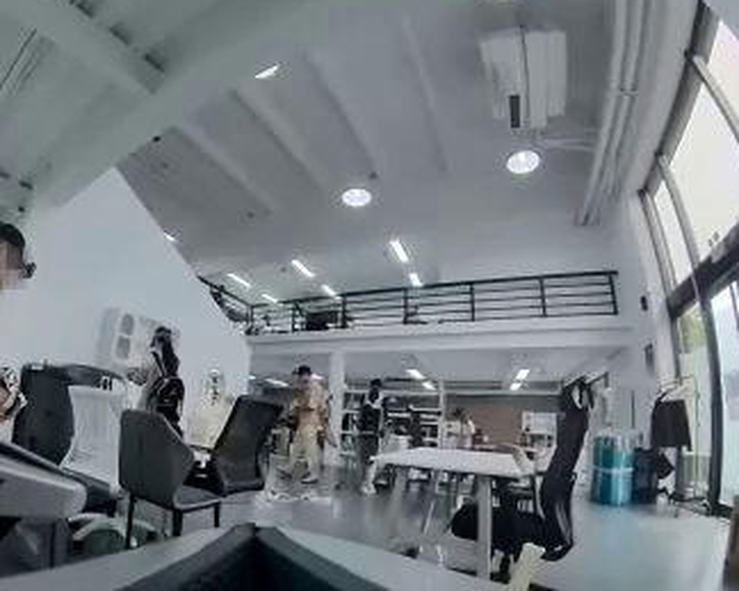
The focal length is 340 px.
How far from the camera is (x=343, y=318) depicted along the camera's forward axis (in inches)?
274.69

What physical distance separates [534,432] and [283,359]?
5.260 metres

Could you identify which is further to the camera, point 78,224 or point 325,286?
point 325,286

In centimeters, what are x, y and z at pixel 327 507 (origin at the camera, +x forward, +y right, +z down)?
(307.5, -32.1, 211.1)

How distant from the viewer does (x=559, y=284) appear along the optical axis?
6095mm

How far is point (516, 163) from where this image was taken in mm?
5390

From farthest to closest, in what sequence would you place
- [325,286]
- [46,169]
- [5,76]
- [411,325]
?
[325,286], [411,325], [46,169], [5,76]

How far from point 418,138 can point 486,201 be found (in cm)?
173.4

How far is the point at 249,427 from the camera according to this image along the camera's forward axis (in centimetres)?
178.0

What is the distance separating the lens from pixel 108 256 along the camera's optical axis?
10.093 ft

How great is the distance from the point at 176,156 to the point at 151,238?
309.5 centimetres

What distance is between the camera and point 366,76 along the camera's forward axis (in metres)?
4.937

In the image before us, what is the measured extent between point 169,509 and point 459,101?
6.074 m

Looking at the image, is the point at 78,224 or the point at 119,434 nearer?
the point at 119,434

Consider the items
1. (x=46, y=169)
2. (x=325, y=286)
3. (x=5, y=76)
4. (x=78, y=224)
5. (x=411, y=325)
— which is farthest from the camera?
(x=325, y=286)

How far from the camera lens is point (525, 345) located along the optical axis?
5.788 m

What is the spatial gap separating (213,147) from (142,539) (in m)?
6.339

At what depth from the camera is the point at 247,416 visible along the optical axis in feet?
5.634

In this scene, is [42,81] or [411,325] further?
[411,325]

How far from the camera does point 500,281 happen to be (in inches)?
251.93

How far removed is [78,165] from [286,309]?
19.398ft

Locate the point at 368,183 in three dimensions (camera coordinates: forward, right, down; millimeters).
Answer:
(7243, 32, -2272)

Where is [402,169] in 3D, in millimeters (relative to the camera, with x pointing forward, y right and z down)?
(6818, 683, -2378)
